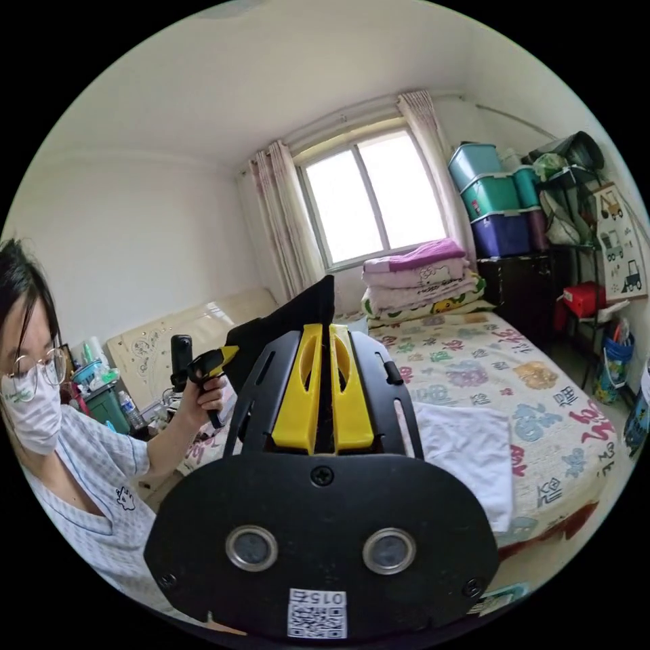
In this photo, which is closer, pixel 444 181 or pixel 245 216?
pixel 444 181

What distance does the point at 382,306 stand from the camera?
1.434 metres

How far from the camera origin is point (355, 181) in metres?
2.013

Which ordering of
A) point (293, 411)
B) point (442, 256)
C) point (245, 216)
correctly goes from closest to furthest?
point (293, 411) → point (442, 256) → point (245, 216)

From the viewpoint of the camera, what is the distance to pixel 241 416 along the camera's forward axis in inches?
2.56

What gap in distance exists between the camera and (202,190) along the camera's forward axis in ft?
5.878

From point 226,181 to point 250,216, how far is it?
698 mm

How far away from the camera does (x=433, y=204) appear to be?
1.783 m

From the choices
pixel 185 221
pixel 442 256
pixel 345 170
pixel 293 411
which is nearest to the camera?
pixel 293 411

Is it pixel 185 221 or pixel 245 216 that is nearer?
pixel 185 221

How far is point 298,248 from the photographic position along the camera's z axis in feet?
7.279

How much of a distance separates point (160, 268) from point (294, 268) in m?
1.536

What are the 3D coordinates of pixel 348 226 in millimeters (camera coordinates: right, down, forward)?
(295, -1267, 2272)

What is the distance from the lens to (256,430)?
60 millimetres

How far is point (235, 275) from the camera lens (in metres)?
2.297

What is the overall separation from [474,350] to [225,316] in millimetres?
2233

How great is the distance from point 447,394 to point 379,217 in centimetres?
214.9

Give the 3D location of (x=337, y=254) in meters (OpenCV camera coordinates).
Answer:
(0.171, -0.944, 2.457)

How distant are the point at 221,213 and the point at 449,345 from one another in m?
2.899

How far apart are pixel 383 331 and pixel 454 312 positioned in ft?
1.920

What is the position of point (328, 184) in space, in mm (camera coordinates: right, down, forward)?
(43, -1864, 2138)

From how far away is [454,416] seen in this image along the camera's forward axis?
47.9 centimetres

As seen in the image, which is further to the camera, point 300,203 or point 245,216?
point 245,216
